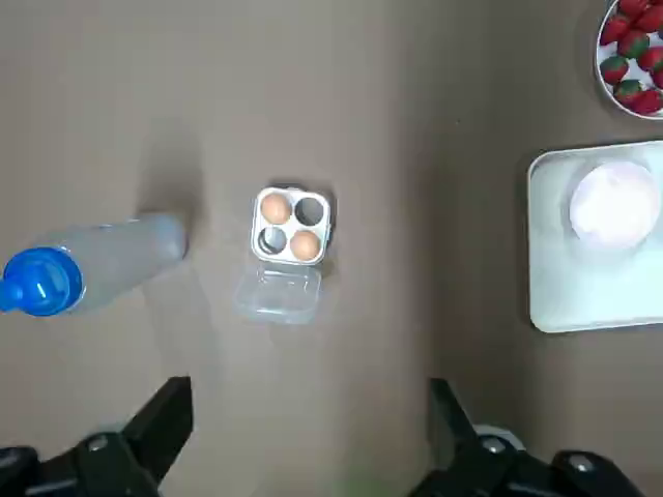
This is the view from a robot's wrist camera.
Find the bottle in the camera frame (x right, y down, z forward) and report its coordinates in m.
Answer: (-0.240, 0.014, 0.373)
